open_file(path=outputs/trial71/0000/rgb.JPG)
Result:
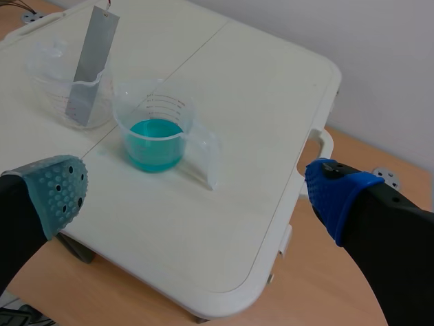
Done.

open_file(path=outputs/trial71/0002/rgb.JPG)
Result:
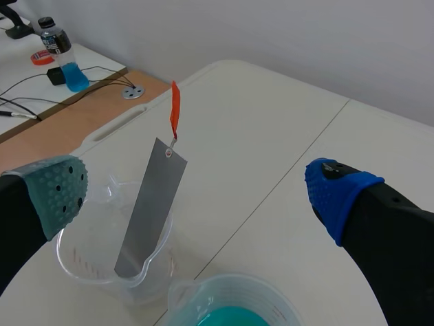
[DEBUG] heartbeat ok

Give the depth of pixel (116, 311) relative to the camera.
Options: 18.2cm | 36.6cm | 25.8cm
25.8cm
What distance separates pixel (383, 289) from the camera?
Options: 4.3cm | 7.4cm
7.4cm
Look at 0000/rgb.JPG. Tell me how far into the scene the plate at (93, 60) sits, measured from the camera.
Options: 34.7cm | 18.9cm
34.7cm
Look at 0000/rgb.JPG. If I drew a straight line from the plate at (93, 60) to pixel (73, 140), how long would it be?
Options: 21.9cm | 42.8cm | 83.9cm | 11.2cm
11.2cm
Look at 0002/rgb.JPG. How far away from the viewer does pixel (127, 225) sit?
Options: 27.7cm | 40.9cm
27.7cm
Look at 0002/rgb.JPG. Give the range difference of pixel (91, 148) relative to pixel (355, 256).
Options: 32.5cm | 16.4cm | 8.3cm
32.5cm
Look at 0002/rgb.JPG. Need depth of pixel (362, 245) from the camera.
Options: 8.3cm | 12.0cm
8.3cm
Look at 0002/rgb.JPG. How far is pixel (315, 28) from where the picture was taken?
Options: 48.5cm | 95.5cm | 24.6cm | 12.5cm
48.5cm
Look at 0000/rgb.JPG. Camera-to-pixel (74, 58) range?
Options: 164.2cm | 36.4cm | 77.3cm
36.4cm
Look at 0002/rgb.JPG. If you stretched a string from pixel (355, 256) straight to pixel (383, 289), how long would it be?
1.3cm
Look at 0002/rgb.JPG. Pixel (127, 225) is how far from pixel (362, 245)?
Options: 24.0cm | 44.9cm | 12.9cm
24.0cm
